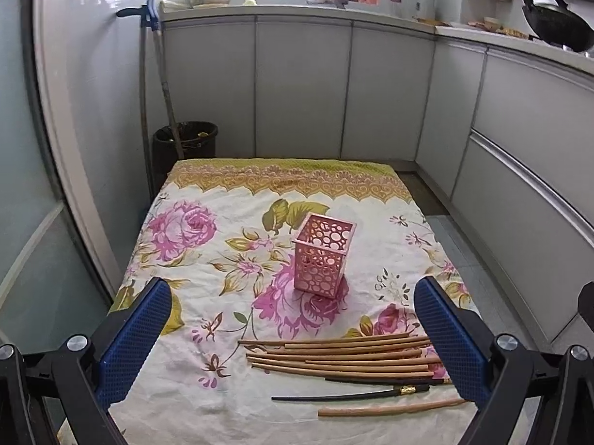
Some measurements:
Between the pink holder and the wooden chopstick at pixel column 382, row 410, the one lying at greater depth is the pink holder.
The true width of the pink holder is 7cm.
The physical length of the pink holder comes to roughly 12cm.
